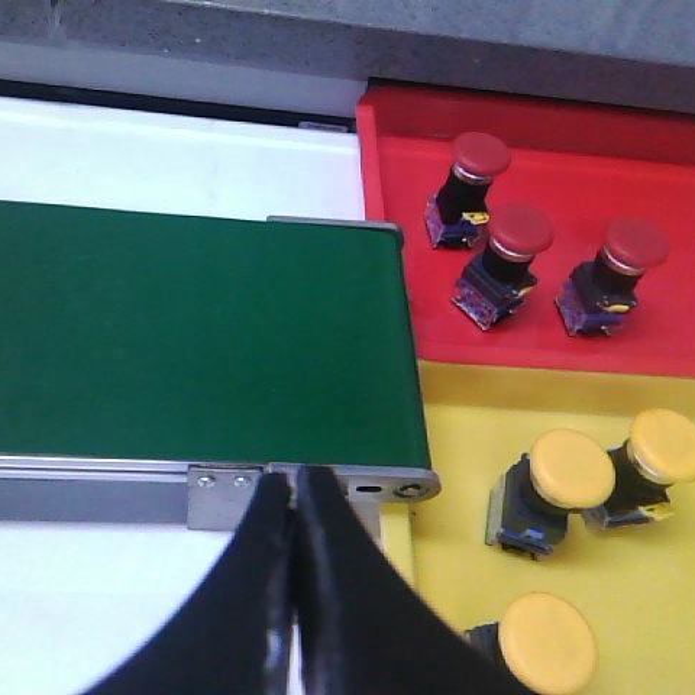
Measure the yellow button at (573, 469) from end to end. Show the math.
Physical size ≈ 3.7 cm
Endpoints: (530, 469), (613, 469)
Size in pixels = 613 - 530 = 83 px
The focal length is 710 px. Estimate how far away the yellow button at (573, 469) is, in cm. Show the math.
Depth = focal length × physical size / size in pixels = 710 × 3.7 / 83 = 31.7 cm
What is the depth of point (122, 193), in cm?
49.4
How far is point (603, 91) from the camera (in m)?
0.523
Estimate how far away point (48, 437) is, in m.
0.306
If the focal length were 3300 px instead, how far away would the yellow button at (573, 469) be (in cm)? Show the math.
Depth = focal length × physical size / size in pixels = 3300 × 3.7 / 83 = 147.1 cm
